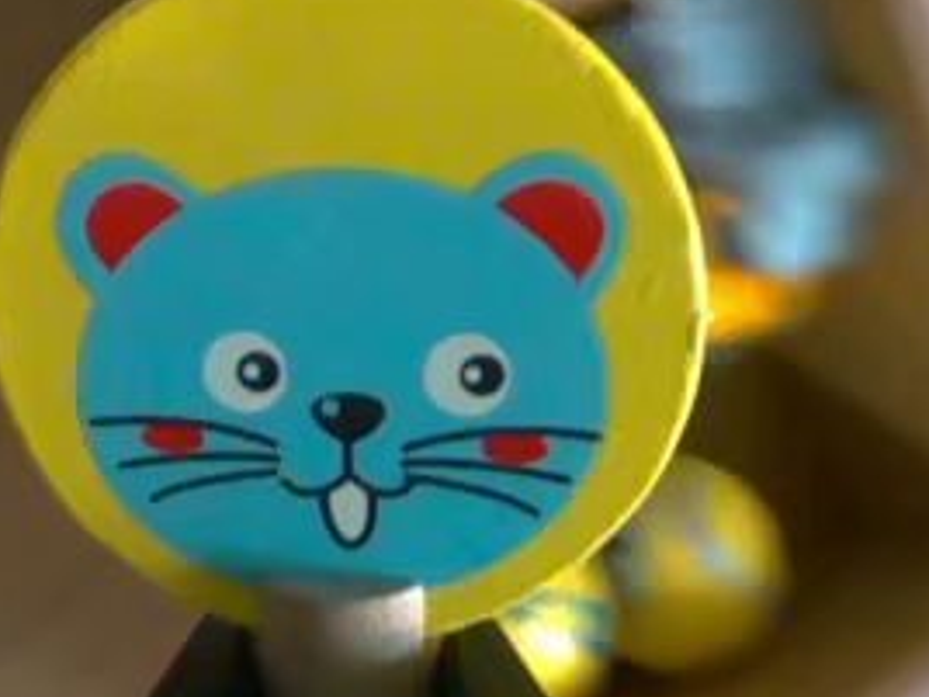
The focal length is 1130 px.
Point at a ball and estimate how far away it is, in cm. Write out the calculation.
Pixel: (695, 556)
Edges: (631, 660), (755, 497)
Size in pixels = √((755 - 631)² + (660 - 497)²) = 205 px
Real size ≈ 5.4 cm
Distance from the camera = focal length × real size / size in pixels = 1130 × 5.4 / 205 = 29.8 cm
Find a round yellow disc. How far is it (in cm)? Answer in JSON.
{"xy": [348, 320], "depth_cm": 7.6}
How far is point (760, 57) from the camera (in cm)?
29.7
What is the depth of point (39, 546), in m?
0.281
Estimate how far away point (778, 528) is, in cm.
36.5
